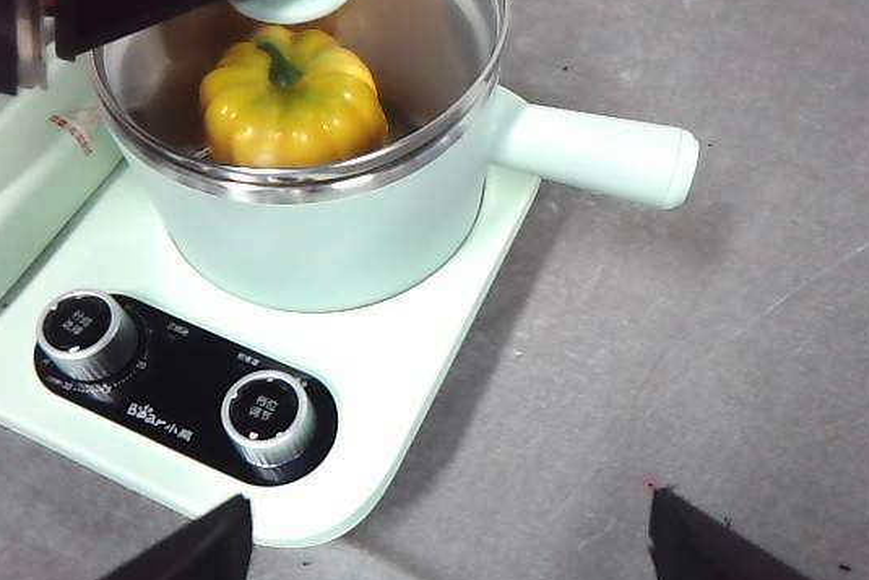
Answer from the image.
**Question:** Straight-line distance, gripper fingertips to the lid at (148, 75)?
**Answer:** Close to 0.262 meters.

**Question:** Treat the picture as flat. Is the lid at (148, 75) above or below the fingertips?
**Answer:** In the picture, the lid at (148, 75) is above the fingertips.

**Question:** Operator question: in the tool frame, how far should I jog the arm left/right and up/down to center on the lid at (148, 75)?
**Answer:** The gripper should go 0.125 meters left and 0.064 meters up.

